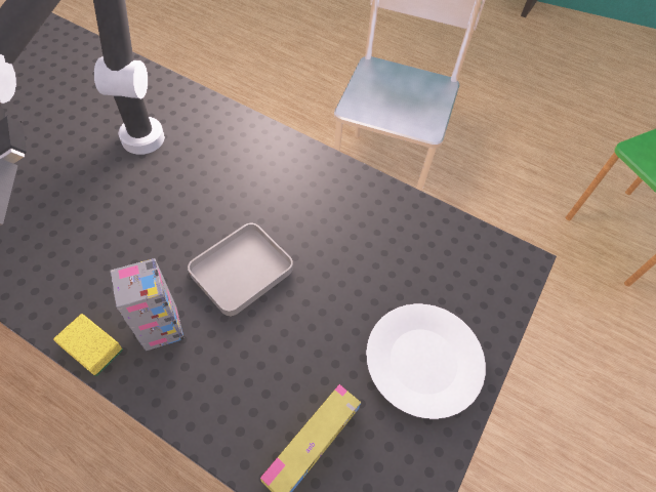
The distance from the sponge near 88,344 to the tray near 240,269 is 30.5 cm.
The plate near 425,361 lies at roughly 92.8 cm from the camera.
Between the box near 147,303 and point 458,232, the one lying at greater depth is point 458,232.
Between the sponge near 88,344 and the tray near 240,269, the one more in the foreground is the sponge.
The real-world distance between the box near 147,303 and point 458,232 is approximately 66.1 cm.
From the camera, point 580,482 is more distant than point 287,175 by 54.1 cm.
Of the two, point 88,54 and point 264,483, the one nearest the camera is point 264,483.
